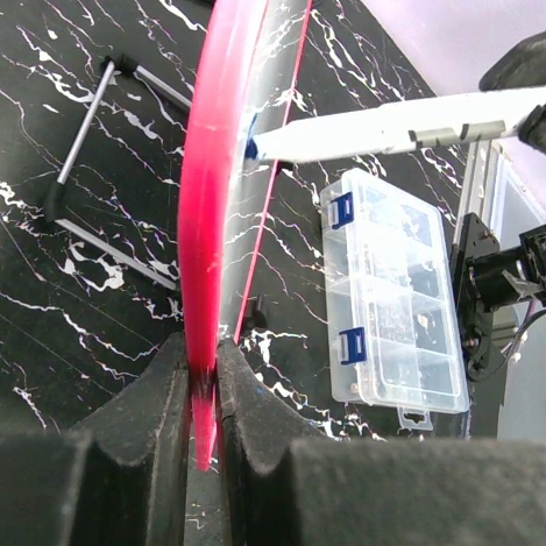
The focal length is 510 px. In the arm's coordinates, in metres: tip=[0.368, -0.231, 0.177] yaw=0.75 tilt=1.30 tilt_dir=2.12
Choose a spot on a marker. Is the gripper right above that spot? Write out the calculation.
Marker: at (402, 127)
Where the gripper would land: (33, 402)
Offset right in the picture ≈ -0.008 m (measured parallel to the ground, though from here the point appears right of the landing spot)
Offset up in the picture ≈ 0.025 m
Picture right, in the arm's axes = (cos(yaw), sin(yaw)) = (cos(0.75), sin(0.75)) = (0.732, 0.682)
Picture up, in the arm's axes = (-sin(yaw), cos(yaw)) = (-0.682, 0.732)
Move = offset right × picture right + offset up × picture up = -0.008 × (0.732, 0.682) + 0.025 × (-0.682, 0.732) = (-0.023, 0.013) m
Goal = tip + move = (0.368, -0.231) + (-0.023, 0.013) = (0.345, -0.218) m
Distance to move = √((-0.023)² + 0.013²) = 0.026 m
Lined up (within 0.02 m)? 0.026 ≥ 0.02, so no
